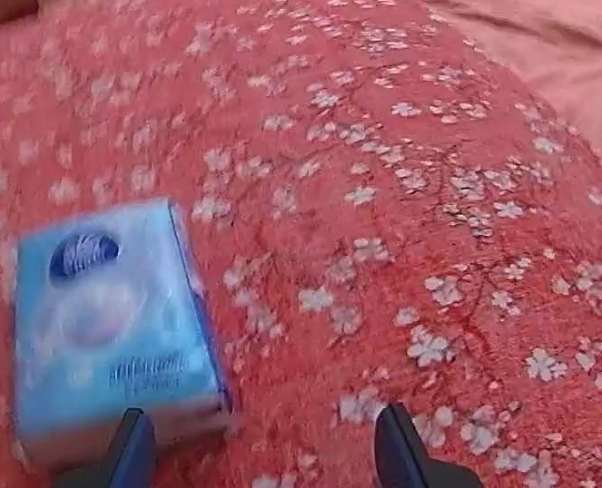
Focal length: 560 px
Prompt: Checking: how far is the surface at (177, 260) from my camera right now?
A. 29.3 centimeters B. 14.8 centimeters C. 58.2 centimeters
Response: B.

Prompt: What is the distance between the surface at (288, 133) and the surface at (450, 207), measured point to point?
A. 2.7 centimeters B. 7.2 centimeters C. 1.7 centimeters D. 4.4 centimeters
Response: B.

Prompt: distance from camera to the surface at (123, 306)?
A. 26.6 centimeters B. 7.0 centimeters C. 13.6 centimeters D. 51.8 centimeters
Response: C.

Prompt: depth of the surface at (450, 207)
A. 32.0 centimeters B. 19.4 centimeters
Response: B.

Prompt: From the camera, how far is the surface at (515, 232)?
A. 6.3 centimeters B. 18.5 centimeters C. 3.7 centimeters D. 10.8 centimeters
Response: B.

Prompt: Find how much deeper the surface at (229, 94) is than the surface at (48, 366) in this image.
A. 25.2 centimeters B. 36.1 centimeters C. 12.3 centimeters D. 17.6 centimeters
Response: C.

